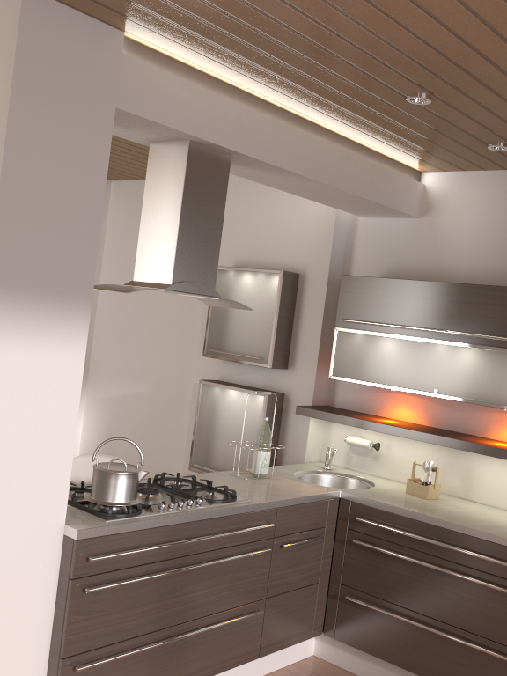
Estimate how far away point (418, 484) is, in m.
4.137
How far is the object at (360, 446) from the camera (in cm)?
458.7
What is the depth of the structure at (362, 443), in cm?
459.7
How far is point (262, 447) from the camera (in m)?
4.076
